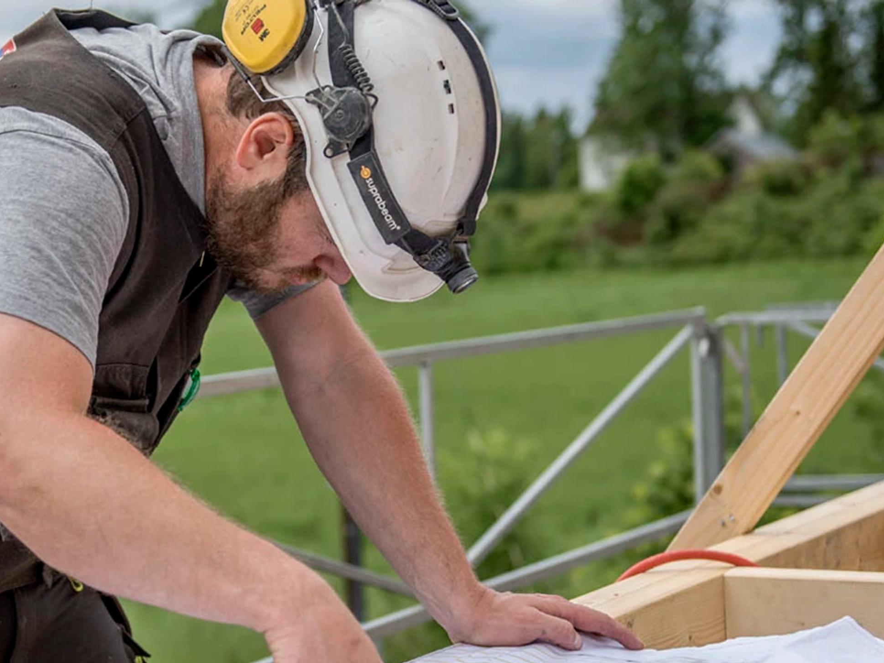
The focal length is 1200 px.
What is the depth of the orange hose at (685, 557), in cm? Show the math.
Opposite edges: (617, 578), (755, 563)
Actual size ≈ 22.4 cm
Size in the image = √((755 - 617)² + (578 - 563)²) = 139 px
Distance = focal length × actual size / size in the image = 1200 × 22.4 / 139 = 193.4 cm
